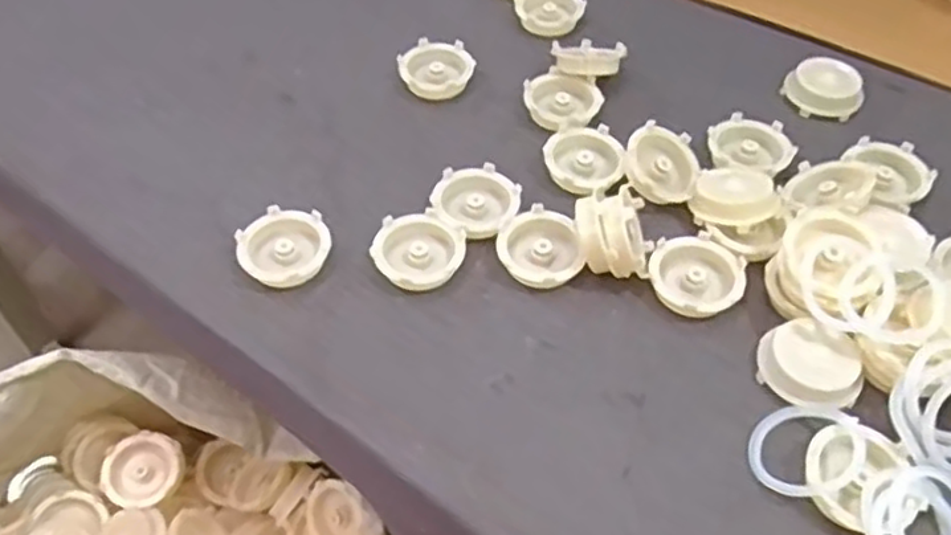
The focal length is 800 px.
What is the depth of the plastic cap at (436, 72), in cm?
63.9
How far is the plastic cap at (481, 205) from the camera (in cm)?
54.5
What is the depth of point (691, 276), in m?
0.494
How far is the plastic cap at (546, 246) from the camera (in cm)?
51.5
